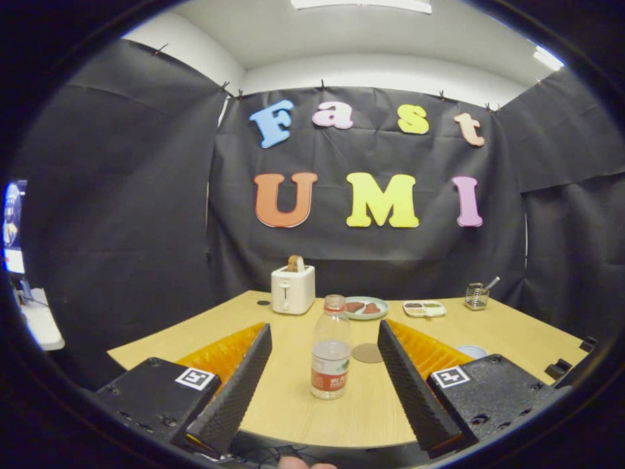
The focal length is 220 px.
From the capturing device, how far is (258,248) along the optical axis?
3.429 feet

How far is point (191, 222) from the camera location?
0.979 metres

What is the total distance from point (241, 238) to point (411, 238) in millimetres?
823

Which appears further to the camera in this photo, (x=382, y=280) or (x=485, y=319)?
(x=382, y=280)

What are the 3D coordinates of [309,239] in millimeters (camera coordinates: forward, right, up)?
(1011, -16, -26)

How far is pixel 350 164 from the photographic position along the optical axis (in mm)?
1058

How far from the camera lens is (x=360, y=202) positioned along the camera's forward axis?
1013 millimetres

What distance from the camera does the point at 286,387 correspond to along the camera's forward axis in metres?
0.301

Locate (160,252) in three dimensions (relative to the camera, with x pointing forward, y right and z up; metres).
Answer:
(0.816, -0.683, -0.087)

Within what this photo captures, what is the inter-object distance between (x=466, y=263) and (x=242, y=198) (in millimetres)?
1208

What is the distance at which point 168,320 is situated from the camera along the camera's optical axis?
0.783 meters

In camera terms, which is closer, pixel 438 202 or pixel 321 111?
pixel 438 202

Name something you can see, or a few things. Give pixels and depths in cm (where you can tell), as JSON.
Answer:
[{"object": "bottle", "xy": [331, 357], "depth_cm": 25.6}, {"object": "pale wooden table", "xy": [290, 408]}, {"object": "lit screen", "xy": [13, 226]}, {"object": "round brown coaster", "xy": [367, 353], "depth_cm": 42.1}, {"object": "green plate", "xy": [365, 308], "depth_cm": 72.6}, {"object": "white toaster", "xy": [293, 289], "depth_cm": 70.4}]

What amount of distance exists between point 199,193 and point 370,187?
872 millimetres

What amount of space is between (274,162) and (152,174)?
641mm

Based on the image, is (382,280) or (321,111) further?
(321,111)

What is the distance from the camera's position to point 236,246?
106.6 centimetres

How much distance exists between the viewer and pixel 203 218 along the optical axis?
1047 mm
